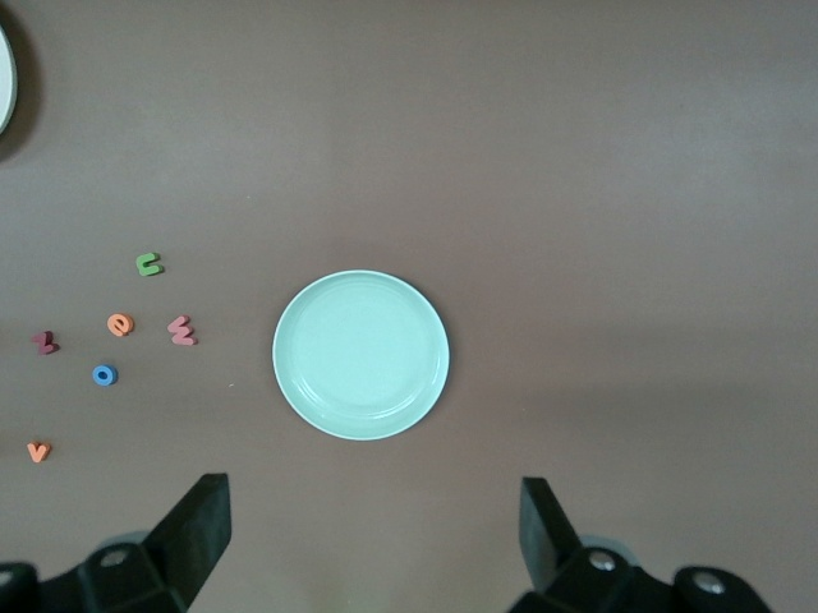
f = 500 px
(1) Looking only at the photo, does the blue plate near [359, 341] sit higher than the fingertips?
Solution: Yes.
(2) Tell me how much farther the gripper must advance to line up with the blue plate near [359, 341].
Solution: About 0.411 m.
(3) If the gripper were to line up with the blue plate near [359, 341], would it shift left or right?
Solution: Left.
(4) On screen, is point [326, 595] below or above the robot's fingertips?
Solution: Below.
